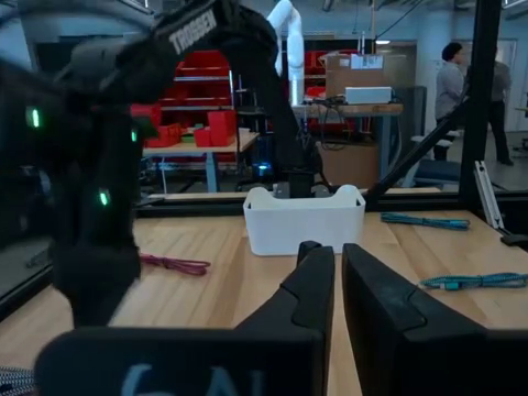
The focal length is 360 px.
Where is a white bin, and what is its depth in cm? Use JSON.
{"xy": [287, 221], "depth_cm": 54.9}
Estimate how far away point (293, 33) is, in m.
2.19
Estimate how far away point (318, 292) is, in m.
0.07
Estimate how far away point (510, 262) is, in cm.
54.3
